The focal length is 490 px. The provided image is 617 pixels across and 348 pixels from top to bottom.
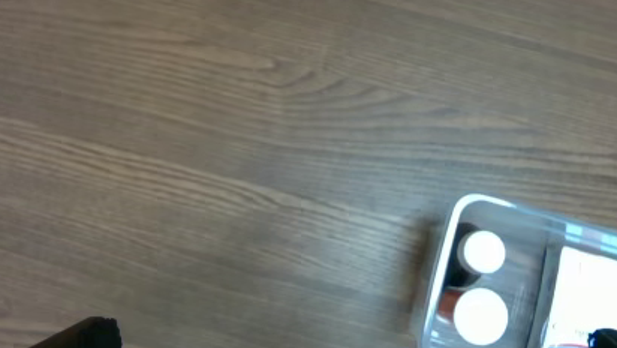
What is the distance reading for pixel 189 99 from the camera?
47.3 centimetres

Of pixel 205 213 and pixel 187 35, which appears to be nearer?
pixel 205 213

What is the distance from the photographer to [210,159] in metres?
0.462

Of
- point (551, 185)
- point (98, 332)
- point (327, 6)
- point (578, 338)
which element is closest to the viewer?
point (98, 332)

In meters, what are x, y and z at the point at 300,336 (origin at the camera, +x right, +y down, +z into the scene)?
(-0.007, 0.144, 0.432)

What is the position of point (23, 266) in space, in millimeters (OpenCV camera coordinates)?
(-248, 81, 445)

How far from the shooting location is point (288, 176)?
0.459m

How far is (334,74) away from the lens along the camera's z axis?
0.477 meters

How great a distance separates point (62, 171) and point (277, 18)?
24.7 cm

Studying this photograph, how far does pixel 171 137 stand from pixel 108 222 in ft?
0.310

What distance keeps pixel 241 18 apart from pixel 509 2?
10.92 inches

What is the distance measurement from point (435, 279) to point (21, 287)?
0.353m

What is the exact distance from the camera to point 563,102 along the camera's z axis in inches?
18.55

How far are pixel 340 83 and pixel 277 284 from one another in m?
0.199

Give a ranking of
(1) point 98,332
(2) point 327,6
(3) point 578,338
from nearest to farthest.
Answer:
1. (1) point 98,332
2. (3) point 578,338
3. (2) point 327,6

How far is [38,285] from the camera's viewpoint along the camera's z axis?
17.40 inches

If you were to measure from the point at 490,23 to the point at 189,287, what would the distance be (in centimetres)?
39.1

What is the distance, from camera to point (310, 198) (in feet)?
1.492

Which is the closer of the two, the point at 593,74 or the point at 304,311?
the point at 304,311

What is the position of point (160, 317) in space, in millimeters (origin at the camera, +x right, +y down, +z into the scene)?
(-128, 125, 436)

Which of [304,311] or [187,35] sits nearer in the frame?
[304,311]

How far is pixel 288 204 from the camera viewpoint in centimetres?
45.4

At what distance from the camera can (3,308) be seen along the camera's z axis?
0.439 m
